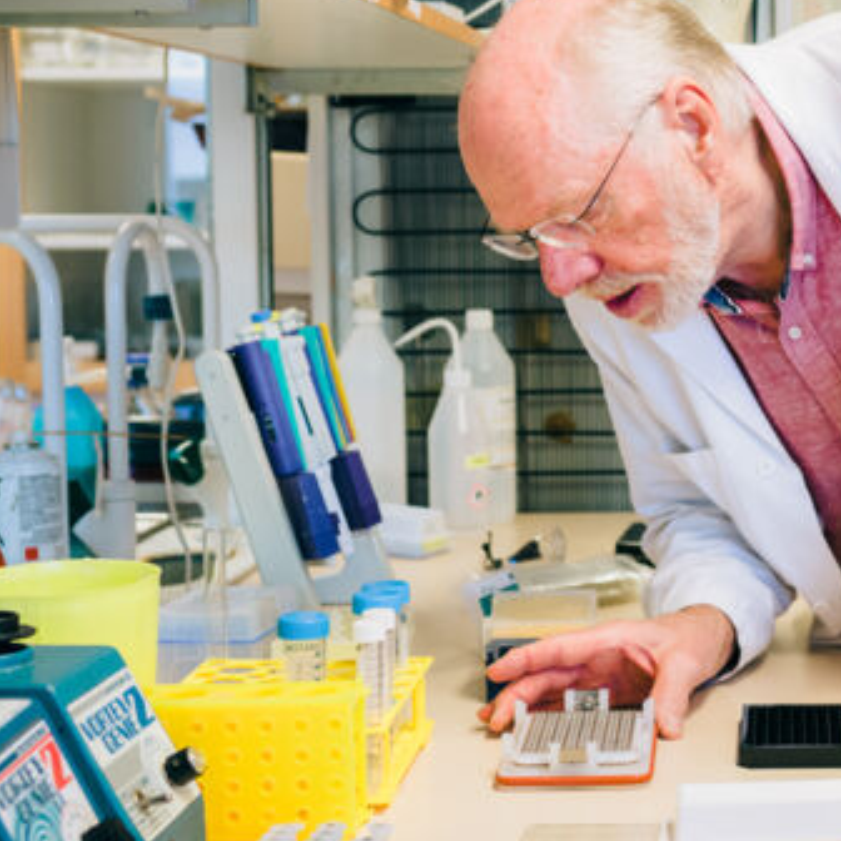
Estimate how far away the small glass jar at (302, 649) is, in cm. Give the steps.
Opposite edges: (302, 610), (302, 681)
Real size ≈ 5.5 cm
Size in pixels = 681 - 610 = 71 px
Focal length ≈ 1600 px
Distance = focal length * real size / size in pixels = 1600 * 5.5 / 71 = 123.9 cm
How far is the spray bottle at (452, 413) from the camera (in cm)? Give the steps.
Opposite edges: (426, 320), (471, 531)
Real size ≈ 31.5 cm
Size in pixels = sqrt((471 - 426)^2 + (531 - 320)^2) = 216 px
Distance = focal length * real size / size in pixels = 1600 * 31.5 / 216 = 233.3 cm
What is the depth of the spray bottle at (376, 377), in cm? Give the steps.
Opposite edges: (352, 283), (406, 502)
Real size ≈ 33.6 cm
Size in pixels = sqrt((406 - 352)^2 + (502 - 283)^2) = 226 px
Distance = focal length * real size / size in pixels = 1600 * 33.6 / 226 = 237.9 cm
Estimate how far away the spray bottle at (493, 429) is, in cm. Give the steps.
Opposite edges: (478, 308), (512, 521)
Real size ≈ 31.9 cm
Size in pixels = sqrt((512 - 478)^2 + (521 - 308)^2) = 216 px
Distance = focal length * real size / size in pixels = 1600 * 31.9 / 216 = 236.3 cm
